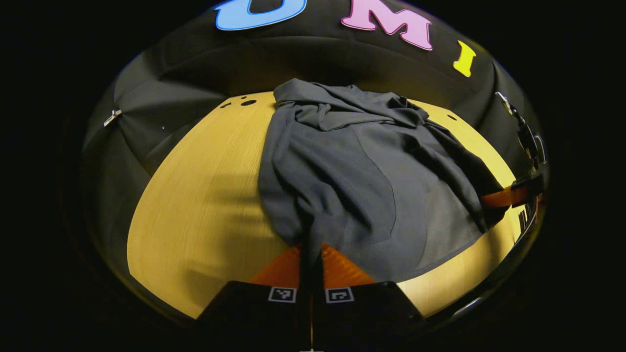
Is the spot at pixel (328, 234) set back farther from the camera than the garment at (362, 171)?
No.
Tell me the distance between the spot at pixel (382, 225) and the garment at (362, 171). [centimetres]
9
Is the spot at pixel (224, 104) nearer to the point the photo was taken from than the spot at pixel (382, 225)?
No.
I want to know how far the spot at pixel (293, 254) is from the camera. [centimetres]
12
